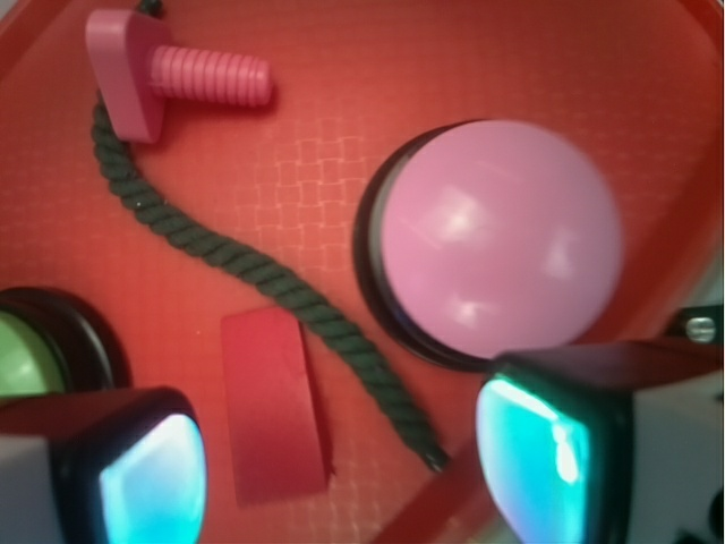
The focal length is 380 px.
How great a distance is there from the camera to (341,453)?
14.0 centimetres

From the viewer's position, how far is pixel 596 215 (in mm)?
104

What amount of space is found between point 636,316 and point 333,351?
0.107m

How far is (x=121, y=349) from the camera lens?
148 mm

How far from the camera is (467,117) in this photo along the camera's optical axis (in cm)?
14.4

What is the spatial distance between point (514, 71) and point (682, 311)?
0.109 meters

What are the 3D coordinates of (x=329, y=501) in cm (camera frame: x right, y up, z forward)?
(-0.6, -8.6, 14.0)

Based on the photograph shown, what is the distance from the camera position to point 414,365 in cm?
13.9

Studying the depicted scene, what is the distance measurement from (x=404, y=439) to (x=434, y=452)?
0.012 meters

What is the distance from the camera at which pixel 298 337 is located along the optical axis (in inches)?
5.28

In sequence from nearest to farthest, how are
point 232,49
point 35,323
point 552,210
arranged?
1. point 552,210
2. point 35,323
3. point 232,49

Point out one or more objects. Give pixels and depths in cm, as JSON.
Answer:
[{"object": "block", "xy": [274, 409], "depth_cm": 12.8}]

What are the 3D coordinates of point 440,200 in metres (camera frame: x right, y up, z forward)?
(0.027, 0.022, 0.106)

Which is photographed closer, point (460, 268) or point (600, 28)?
point (460, 268)

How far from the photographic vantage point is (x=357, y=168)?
0.477ft

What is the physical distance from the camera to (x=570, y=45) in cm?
14.3

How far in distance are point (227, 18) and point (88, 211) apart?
0.331 ft
